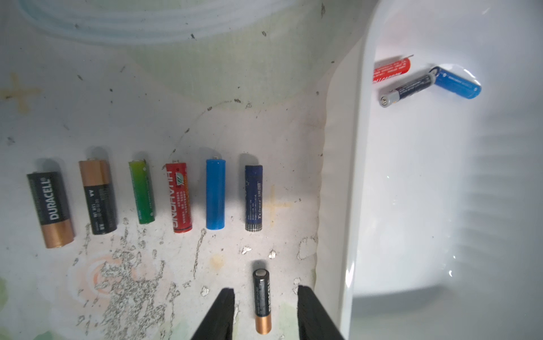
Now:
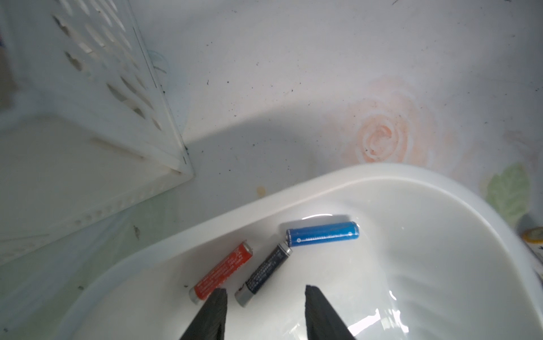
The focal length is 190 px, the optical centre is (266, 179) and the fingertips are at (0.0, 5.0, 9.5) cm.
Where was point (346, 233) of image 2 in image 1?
[474, 86]
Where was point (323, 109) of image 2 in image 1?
out of view
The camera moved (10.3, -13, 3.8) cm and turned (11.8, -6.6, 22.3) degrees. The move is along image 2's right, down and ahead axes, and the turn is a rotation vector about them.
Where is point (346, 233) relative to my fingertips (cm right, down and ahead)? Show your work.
Same point in image 1: (474, 86)
Lens distortion: small
Corrected for the turn = (474, 86) rotated by (-11.8, 6.6, -22.3) degrees = (452, 48)
Parallax in y = 48 - 233 = -185 px
Pixels from centre = 48 - 179 = -131 px
Depth = (focal length × move down - pixels from centre × move ahead) / parallax = (190 × (-13) - (-131) × 3.8) / (-185) = (-2470 - (-497.8)) / (-185) = -1972.2 / (-185) = 10.7 cm
Right of the camera ≈ 4.4 cm
Down from the camera ≈ 2.8 cm
From the fingertips = (right, down, depth) - fingertips = (4.4, 2.8, 10.7) - (0.0, 5.0, 9.5) = (4.4, -2.2, 1.2) cm
Between the fingers? no
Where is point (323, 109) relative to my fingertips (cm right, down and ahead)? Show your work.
Same point in image 1: out of view, so can't triangulate
Depth ≈ 12.6 cm
Right of the camera ≈ 3.8 cm
Down from the camera ≈ -4.3 cm
From the fingertips = (right, down, depth) - fingertips = (3.8, -4.3, 12.6) - (0.0, 5.0, 9.5) = (3.8, -9.3, 3.1) cm
Between the fingers? no
